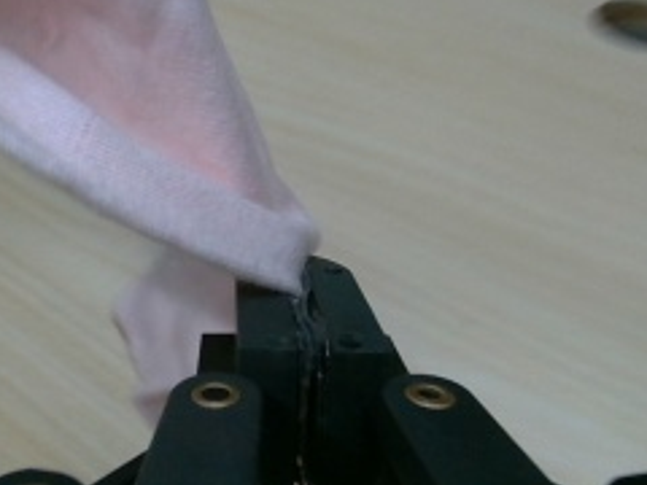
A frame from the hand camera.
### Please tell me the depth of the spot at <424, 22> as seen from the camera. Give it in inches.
I'd estimate 12.6 inches.

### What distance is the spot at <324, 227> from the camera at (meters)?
0.225 meters.

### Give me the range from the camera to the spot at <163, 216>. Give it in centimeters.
The depth is 9.4 centimeters.

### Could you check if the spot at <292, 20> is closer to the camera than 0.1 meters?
no

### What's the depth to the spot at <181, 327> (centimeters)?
I'd estimate 19.0 centimeters.

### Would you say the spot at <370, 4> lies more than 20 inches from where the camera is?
no

